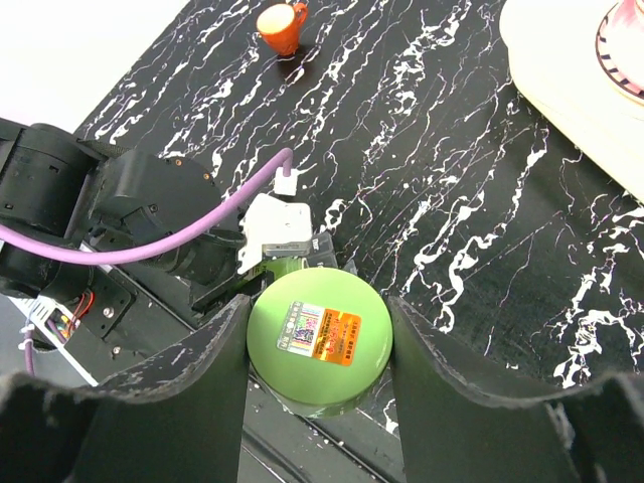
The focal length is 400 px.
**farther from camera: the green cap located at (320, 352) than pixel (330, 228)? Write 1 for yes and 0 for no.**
0

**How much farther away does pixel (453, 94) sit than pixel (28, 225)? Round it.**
27 centimetres.

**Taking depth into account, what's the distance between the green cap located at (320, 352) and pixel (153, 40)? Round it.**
84 centimetres.

